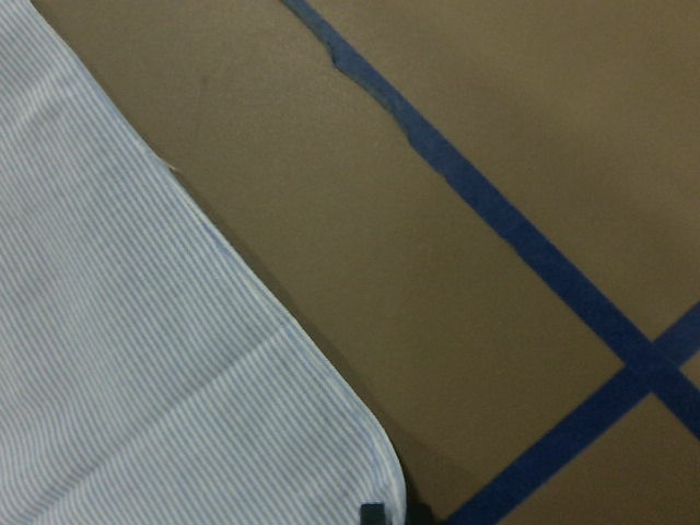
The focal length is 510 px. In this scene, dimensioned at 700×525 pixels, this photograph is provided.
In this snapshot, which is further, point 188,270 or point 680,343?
point 188,270

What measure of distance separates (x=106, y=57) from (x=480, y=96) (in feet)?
0.489

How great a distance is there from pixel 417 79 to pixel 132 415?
0.153 metres

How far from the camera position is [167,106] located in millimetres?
195

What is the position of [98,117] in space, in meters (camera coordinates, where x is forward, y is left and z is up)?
(0.199, 0.100, 0.057)

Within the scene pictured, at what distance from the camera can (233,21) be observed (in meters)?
0.195

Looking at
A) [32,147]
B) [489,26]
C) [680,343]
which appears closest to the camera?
[680,343]

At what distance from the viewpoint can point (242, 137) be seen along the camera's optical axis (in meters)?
0.187

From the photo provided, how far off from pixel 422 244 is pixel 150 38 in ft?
0.451

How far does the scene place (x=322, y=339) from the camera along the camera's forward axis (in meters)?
0.170

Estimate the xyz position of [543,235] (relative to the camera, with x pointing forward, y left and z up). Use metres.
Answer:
(0.160, -0.061, 0.008)

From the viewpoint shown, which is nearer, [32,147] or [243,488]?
[243,488]

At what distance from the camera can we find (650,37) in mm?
162

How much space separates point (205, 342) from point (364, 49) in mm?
119

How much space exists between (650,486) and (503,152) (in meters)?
0.109

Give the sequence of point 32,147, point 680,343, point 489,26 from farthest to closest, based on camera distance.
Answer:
point 32,147 → point 489,26 → point 680,343

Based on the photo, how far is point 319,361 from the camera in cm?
16.7

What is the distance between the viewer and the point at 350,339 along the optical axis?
168mm

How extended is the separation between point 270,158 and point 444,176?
0.206 feet

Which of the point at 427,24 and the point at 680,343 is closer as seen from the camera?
the point at 680,343

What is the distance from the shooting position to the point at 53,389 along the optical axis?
184 millimetres

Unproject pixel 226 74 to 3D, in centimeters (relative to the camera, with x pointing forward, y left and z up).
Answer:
(19.2, 4.7, 7.1)

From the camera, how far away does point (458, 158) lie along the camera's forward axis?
0.556ft
